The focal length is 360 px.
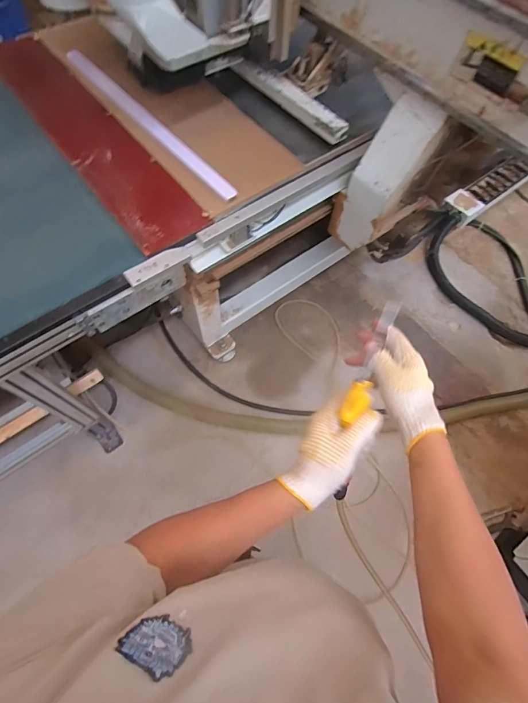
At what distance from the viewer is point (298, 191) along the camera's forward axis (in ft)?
3.882

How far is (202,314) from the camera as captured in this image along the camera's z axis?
141.1 centimetres

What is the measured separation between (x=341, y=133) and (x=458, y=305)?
1.147 metres

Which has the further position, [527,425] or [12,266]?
[527,425]

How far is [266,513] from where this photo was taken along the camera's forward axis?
17.39 inches

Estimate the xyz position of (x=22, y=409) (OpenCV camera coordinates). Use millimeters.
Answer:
(-860, 205, 1292)

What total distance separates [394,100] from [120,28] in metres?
0.844

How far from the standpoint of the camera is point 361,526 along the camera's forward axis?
145.9 centimetres

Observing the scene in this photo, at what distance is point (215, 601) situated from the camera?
0.325 meters

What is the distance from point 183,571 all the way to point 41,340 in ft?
2.420

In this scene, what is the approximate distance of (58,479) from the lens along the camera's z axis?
1.420m

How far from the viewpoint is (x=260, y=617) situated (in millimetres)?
326

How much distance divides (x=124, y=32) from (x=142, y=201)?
0.516m

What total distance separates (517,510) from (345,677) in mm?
1517

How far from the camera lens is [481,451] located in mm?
1573

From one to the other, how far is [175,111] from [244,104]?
0.770ft

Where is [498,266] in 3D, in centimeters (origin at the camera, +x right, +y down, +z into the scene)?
(125.9, -45.5, 195.2)

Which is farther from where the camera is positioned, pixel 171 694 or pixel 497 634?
pixel 497 634

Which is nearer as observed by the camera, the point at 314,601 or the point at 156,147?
the point at 314,601

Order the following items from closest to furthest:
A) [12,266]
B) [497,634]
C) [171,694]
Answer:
[171,694]
[497,634]
[12,266]

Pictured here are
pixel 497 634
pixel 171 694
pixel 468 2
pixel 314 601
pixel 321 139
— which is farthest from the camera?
pixel 321 139

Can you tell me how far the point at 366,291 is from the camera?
1.848 metres

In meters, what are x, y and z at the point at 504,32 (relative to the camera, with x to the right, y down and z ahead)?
(0.521, -0.692, 0.788)
